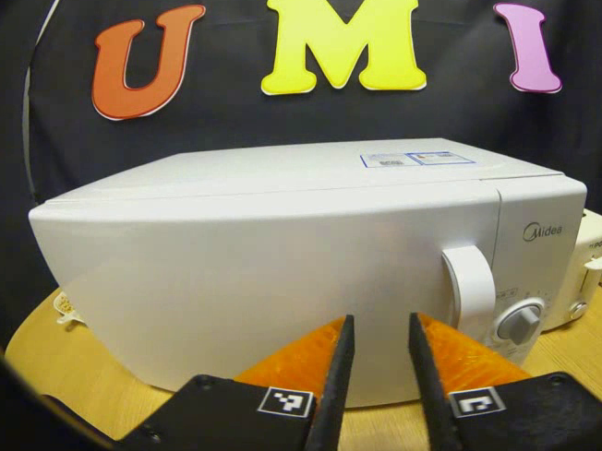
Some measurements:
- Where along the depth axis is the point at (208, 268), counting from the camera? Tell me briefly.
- Maybe 14.1 cm.
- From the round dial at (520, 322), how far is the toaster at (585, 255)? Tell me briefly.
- Straight line: 14.9 cm.
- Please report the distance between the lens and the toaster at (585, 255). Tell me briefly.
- Roughly 19.0 cm.
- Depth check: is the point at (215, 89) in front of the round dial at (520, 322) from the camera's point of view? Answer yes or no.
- no
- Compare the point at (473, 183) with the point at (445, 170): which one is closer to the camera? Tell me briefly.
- Looks like the point at (473, 183).
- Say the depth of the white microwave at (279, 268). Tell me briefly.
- 13.6 cm or so.
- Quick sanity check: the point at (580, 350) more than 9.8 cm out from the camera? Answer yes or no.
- yes
